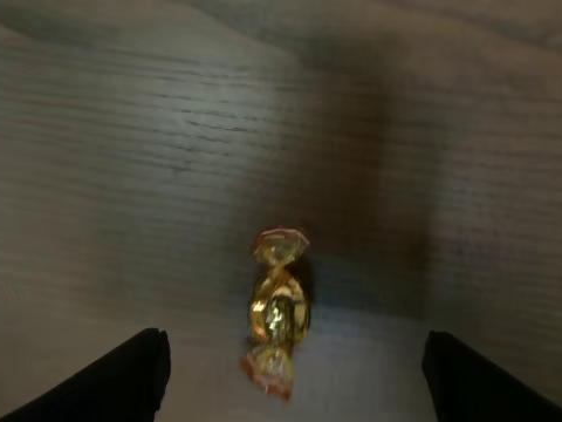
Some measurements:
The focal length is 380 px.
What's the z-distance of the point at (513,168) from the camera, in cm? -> Approximately 11.1 cm
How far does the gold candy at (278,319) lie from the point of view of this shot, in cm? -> Approximately 11.4 cm
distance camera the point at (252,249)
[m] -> Approximately 0.126 m
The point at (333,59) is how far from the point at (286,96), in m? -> Approximately 0.017 m
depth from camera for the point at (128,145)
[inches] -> Approximately 4.8 in
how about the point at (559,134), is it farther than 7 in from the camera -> No
